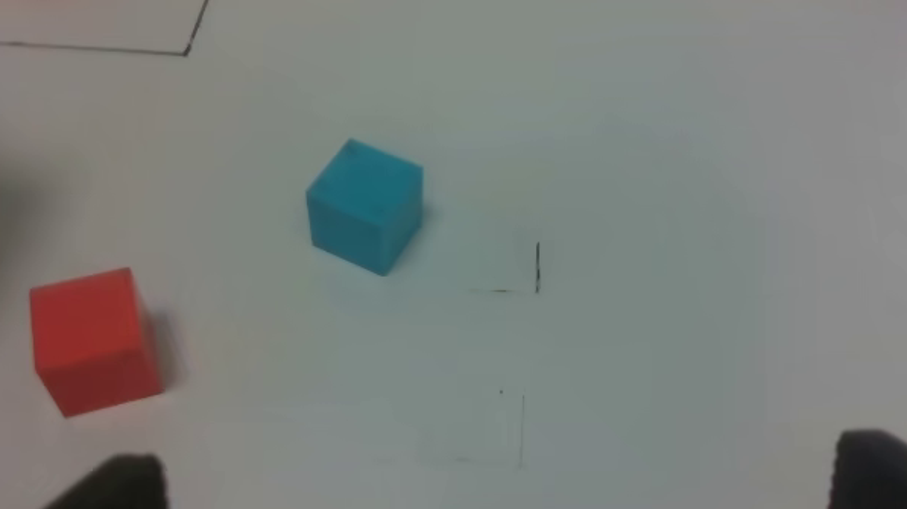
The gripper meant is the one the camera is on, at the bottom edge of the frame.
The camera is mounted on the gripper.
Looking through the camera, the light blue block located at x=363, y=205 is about 41.6 centimeters away.
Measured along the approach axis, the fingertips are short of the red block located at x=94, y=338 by 22.8 centimeters.
